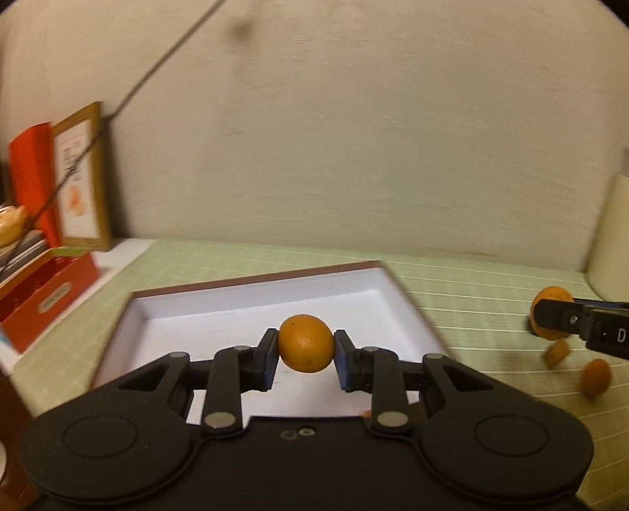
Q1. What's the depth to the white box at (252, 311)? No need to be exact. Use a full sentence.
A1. In this image, the depth of the white box at (252, 311) is roughly 14 in.

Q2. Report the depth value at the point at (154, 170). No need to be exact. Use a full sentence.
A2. Along the camera's viewing axis, the point at (154, 170) is 21 in out.

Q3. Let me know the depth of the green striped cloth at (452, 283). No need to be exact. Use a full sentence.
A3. The distance between the lens and the green striped cloth at (452, 283) is 15 in.

